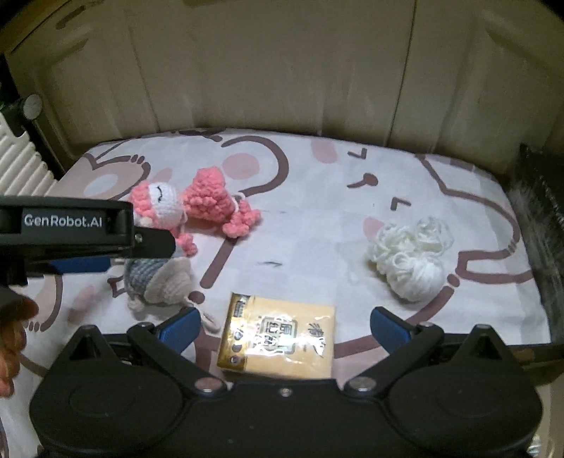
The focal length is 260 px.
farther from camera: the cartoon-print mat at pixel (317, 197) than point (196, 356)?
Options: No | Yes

Yes

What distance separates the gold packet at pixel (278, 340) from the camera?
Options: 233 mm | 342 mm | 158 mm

158 mm

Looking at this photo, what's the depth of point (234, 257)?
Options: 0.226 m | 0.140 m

0.226 m

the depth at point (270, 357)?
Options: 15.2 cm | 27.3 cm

15.2 cm

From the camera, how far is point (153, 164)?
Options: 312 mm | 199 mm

312 mm

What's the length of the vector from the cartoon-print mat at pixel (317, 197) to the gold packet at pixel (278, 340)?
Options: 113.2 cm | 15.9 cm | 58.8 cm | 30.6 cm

15.9 cm

